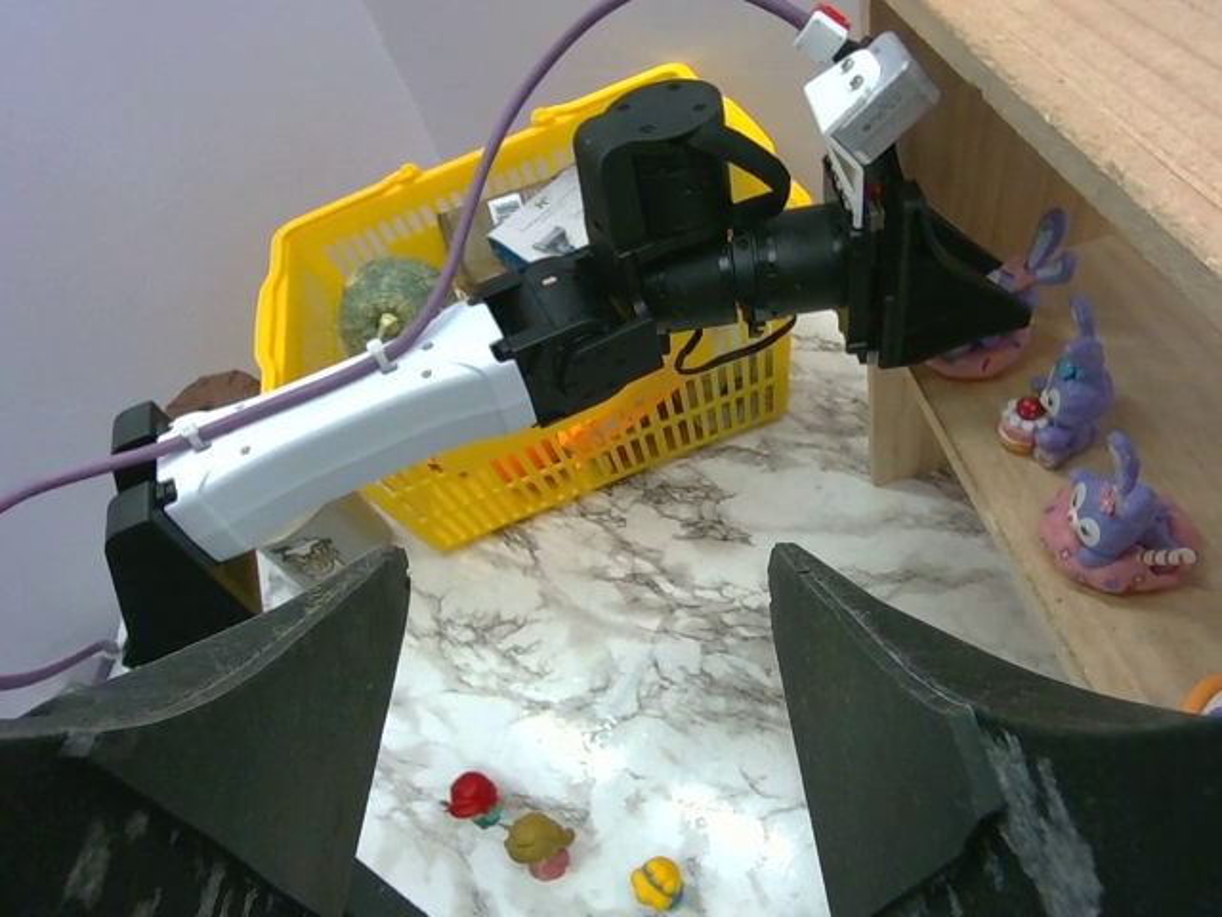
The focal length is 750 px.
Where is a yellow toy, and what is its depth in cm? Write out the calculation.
Pixel: (659, 879)
Endpoints: (632, 883), (682, 883)
Span in pixels = 682 - 632 = 50 px
Real span ≈ 3.2 cm
Depth = focal length × real span / span in pixels = 750 × 3.2 / 50 = 48.0 cm
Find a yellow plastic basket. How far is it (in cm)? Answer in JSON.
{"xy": [478, 488], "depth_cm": 68.4}
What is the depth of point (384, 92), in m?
0.910
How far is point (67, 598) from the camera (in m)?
0.745
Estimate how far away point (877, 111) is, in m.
0.316
